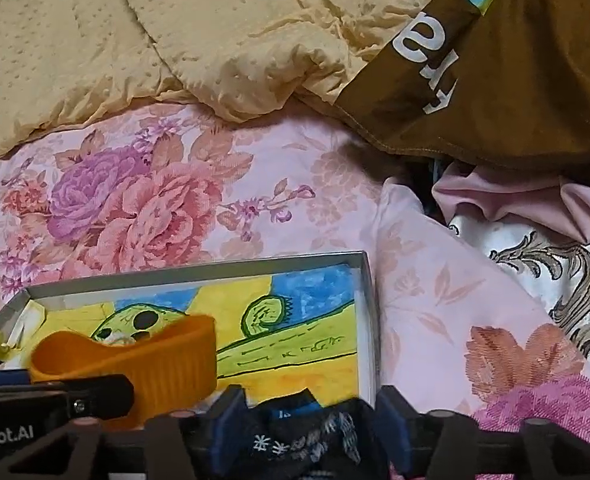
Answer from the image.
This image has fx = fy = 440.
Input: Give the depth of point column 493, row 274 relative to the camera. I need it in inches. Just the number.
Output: 10.2
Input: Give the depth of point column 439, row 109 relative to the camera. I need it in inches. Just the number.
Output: 15.5
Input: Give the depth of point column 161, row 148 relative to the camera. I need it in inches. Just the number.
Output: 19.7
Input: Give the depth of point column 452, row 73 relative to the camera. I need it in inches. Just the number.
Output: 15.7
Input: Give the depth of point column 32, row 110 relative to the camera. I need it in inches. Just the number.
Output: 20.9
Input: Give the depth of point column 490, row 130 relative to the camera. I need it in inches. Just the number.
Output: 11.5
